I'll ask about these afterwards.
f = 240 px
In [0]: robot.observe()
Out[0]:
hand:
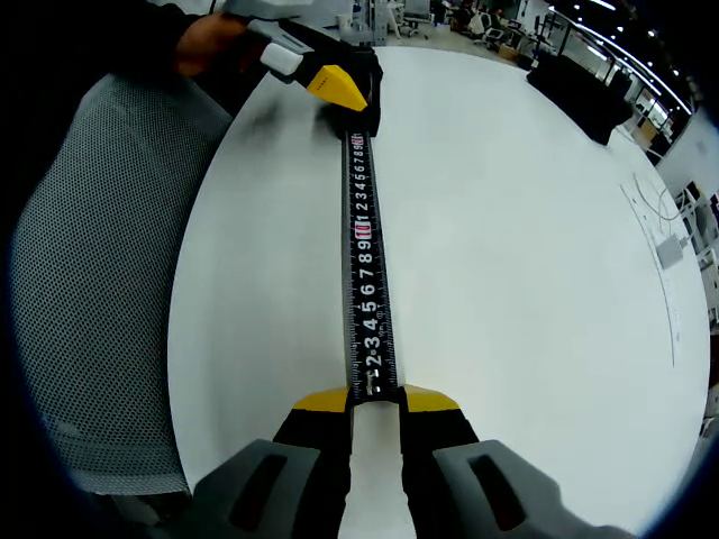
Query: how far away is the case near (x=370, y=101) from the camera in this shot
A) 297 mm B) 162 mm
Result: B
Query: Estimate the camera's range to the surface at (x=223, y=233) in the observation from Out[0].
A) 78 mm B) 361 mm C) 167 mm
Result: C
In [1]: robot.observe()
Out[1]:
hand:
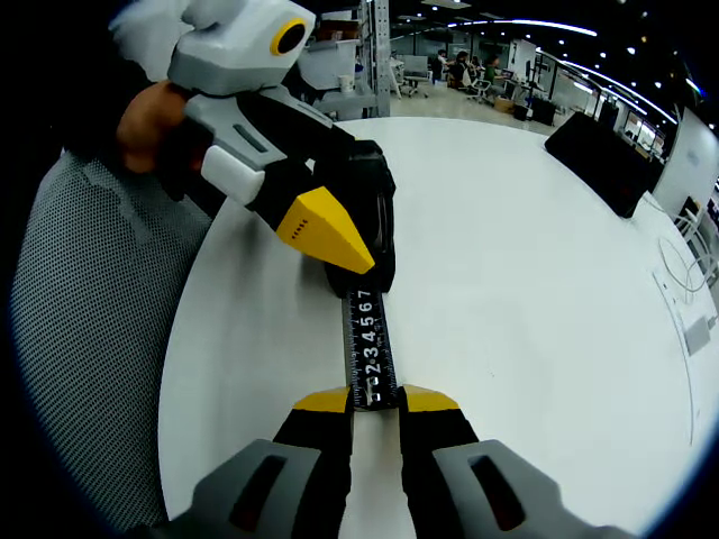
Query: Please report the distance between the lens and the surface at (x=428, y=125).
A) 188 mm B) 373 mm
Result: B
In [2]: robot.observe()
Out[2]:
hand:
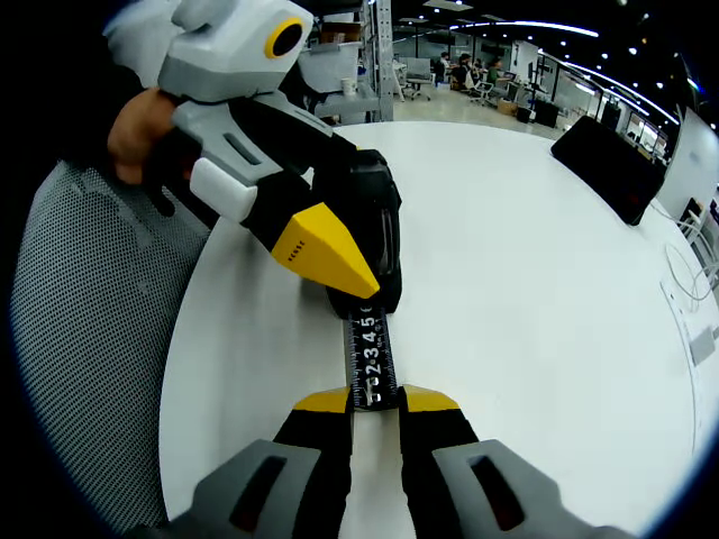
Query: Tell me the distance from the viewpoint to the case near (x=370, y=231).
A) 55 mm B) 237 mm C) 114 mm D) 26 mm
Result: C
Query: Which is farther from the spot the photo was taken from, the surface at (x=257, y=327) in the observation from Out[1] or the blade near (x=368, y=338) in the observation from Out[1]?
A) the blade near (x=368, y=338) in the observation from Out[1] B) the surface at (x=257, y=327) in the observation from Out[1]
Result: B
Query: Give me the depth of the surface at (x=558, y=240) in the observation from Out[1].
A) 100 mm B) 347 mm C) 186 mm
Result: C
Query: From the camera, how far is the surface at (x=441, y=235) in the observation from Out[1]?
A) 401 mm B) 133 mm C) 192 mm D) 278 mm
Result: C
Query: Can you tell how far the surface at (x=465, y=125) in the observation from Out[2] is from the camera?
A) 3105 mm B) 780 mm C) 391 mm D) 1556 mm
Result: C
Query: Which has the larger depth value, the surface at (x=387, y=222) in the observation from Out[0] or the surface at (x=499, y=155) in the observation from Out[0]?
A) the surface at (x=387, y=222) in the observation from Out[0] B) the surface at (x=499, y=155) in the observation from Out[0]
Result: B
